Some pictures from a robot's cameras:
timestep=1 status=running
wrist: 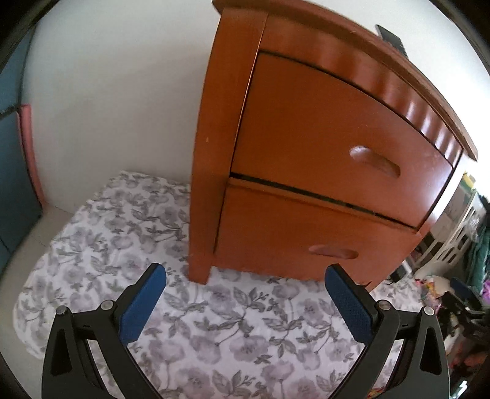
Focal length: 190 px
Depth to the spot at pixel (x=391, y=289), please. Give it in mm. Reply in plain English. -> About 455 mm.
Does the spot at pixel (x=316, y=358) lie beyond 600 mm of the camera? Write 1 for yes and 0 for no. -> 0
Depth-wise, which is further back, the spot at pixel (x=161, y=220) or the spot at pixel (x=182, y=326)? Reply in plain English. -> The farther one is the spot at pixel (x=161, y=220).
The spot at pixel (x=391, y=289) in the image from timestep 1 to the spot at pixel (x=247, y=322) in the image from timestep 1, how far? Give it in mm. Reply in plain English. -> Around 517 mm.
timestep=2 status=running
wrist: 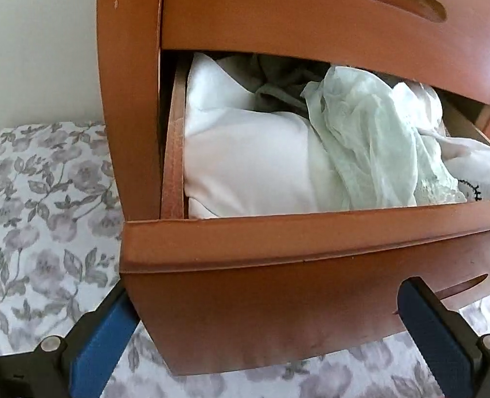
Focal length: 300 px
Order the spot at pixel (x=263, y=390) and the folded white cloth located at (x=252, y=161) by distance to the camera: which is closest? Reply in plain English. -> The folded white cloth located at (x=252, y=161) is nearer.
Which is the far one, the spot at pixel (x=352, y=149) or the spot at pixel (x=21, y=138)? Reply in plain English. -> The spot at pixel (x=21, y=138) is the farther one.
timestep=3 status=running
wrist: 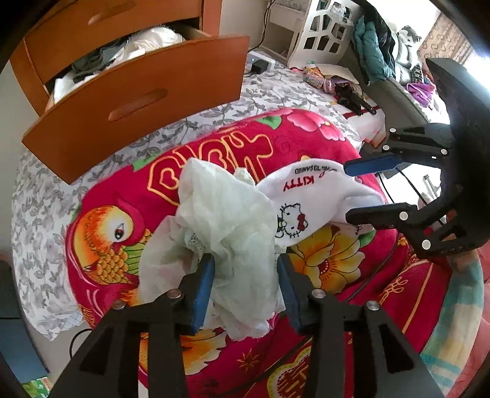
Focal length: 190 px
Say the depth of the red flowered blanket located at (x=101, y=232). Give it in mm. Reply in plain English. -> Roughly 121 mm from the viewpoint.
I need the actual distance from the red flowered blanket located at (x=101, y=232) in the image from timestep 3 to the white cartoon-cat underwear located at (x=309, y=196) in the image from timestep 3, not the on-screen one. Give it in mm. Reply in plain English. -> Just about 180 mm.
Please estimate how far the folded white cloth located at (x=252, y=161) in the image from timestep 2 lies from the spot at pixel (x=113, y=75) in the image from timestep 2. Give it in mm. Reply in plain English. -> I get 122 mm.
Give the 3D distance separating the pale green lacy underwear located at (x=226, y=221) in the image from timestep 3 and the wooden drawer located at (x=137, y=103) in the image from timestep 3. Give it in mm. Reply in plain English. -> Straight line: 242 mm.
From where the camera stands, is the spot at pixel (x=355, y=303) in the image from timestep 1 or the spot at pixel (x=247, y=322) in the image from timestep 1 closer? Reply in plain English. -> It looks like the spot at pixel (x=355, y=303) in the image from timestep 1 is nearer.
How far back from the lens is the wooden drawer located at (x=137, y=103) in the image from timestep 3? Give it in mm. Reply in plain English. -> Around 213 mm.
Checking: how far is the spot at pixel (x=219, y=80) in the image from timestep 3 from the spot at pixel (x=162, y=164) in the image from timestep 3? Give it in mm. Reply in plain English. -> Best guess: 213 mm.
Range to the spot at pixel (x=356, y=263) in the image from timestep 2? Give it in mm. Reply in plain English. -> It's about 104 mm away.
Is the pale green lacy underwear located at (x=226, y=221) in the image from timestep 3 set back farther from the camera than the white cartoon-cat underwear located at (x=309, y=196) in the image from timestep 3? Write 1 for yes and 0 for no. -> 0
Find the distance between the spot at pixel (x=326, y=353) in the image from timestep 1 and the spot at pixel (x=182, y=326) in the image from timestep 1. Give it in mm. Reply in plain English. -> I get 312 mm.
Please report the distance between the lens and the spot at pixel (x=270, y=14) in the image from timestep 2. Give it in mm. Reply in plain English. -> Roughly 183 mm.
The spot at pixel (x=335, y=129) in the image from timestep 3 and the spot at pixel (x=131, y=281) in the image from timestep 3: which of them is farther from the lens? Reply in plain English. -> It's the spot at pixel (x=335, y=129) in the image from timestep 3.
